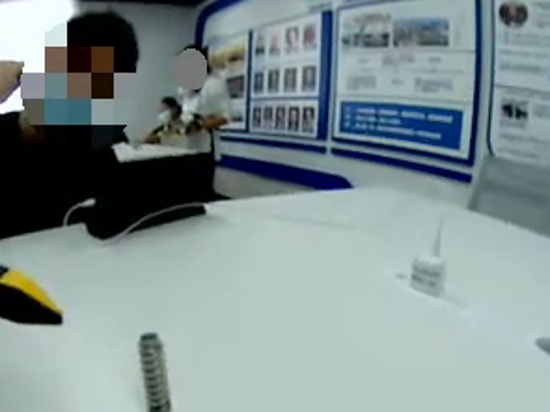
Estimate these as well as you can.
1. What's the length of the vector from point [414, 179] to point [226, 64] (metres)? Number only.
2.64
2. Please tell me the depth of point [338, 211] as seen from the camera. Give it in metres. Number only.
0.80
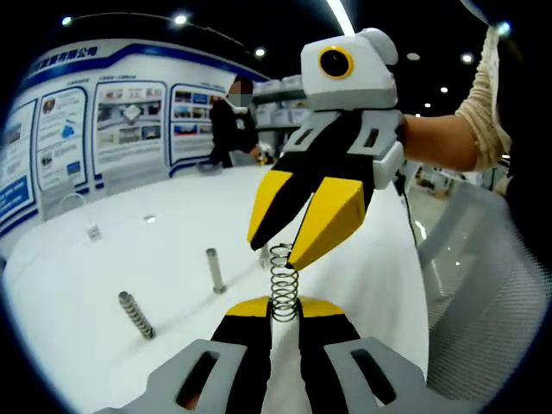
3. What's the length of the vector from the bare pin near [214, 268] to the spring-covered pin near [137, 314] (metres)? Number only.
0.10
4. Please tell me the depth of the bare pin near [214, 268] as seen from the camera. Give it in metres. Number only.
0.18
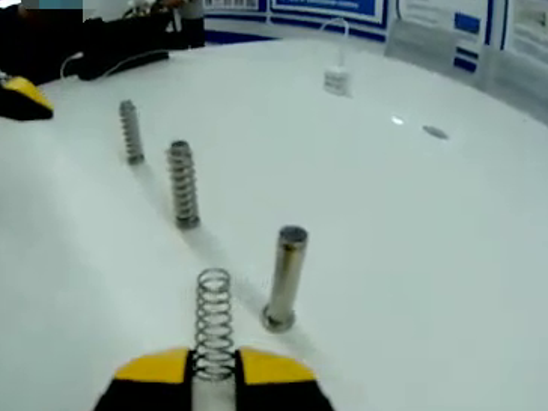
5. What's the length of the vector from the bare pin near [286, 273] to point [63, 331] (metres)? Number only.
0.12
6. Please tell me the depth of the bare pin near [286, 273] as seen from the camera. Give it in metres. Number only.
0.12
